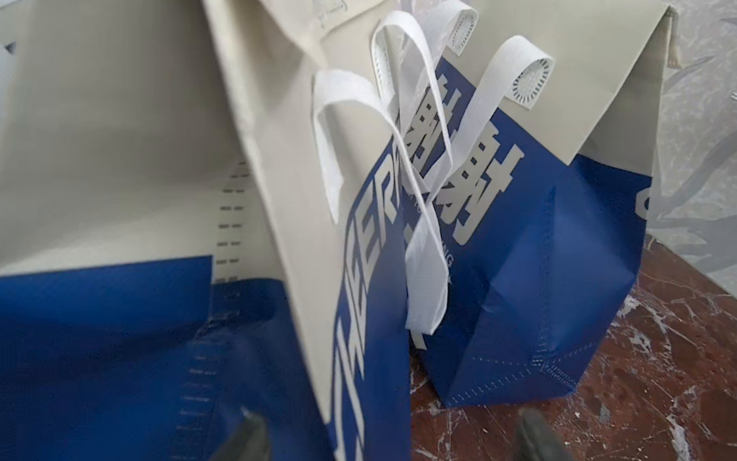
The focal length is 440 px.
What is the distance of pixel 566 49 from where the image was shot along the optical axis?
0.715 feet

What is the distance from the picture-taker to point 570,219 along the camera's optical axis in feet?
0.812

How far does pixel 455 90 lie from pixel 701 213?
564 mm

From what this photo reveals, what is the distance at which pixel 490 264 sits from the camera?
0.836 ft

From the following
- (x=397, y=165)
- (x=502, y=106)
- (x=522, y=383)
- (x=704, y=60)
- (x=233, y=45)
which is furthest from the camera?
(x=704, y=60)

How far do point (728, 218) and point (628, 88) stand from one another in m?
0.567

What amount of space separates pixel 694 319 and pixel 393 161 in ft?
1.589

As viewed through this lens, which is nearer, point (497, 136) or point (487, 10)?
point (497, 136)

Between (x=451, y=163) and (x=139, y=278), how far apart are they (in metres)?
0.217

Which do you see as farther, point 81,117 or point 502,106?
point 502,106

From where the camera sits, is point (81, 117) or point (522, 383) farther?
point (522, 383)

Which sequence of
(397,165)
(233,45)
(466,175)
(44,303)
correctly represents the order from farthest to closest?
1. (466,175)
2. (397,165)
3. (44,303)
4. (233,45)

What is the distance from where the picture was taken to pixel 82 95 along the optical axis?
0.240 ft

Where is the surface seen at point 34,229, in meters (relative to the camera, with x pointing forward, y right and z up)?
(0.085, -0.061, 0.001)

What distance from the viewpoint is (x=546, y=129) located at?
0.743 feet

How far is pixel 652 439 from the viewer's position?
346 millimetres

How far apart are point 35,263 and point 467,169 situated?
0.228 meters

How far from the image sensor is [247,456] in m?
0.086

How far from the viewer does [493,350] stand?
0.284m

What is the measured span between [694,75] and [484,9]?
1.757ft

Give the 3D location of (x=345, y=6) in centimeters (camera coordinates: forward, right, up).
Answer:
(13.6, -0.7, 6.8)

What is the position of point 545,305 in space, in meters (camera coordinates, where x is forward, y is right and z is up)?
(0.269, 0.108, -0.042)

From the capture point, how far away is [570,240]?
0.830 ft
